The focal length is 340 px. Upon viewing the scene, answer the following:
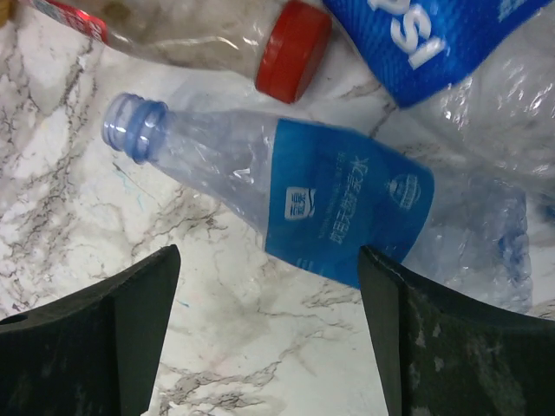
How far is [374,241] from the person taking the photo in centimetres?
14.3

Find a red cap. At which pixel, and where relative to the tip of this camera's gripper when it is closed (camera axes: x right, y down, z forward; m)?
(292, 51), offset (0.011, -0.082, -0.017)

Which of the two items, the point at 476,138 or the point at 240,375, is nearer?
the point at 476,138

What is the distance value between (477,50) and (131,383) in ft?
0.507

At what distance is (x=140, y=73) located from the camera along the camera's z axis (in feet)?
0.641

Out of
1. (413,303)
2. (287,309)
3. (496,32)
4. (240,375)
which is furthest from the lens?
(240,375)

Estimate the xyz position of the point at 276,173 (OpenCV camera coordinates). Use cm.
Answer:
(-0.2, -1.4, 13.4)

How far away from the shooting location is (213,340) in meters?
0.241

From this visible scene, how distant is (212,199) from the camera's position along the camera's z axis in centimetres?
20.6

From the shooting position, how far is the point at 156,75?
0.193 metres

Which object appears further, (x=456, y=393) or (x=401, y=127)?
(x=401, y=127)

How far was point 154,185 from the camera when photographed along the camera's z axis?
0.216 meters

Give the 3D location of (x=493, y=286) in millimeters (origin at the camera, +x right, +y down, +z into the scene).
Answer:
(109, 39, 172)

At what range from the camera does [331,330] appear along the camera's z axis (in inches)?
8.23

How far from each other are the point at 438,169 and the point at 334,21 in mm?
85

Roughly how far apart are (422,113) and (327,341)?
0.144 m

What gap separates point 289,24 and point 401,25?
4.2 centimetres

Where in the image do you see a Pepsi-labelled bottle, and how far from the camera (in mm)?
[434,44], 112 mm

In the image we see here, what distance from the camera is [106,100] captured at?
0.681ft
